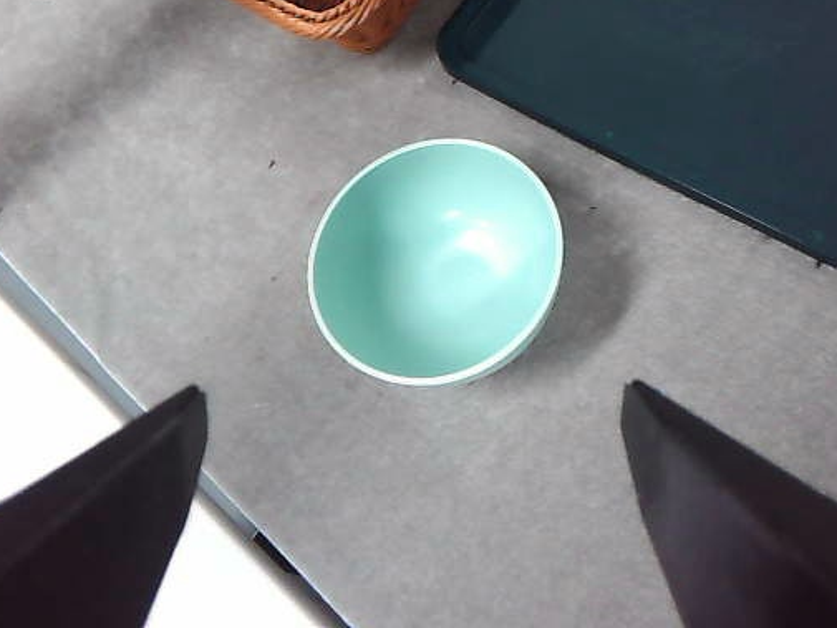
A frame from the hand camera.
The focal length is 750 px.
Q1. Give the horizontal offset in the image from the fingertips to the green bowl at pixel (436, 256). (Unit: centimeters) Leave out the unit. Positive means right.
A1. 1.2

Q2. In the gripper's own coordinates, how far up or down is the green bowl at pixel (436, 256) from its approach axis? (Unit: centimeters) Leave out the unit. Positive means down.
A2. 8.4

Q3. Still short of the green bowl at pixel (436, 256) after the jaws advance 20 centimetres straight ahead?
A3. Yes.

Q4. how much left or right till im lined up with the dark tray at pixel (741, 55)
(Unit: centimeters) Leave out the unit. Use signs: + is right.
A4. 16.9

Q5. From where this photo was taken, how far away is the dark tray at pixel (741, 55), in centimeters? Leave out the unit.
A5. 38.8

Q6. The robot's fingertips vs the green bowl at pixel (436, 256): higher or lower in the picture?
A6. Lower.

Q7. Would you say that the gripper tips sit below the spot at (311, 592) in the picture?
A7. No.

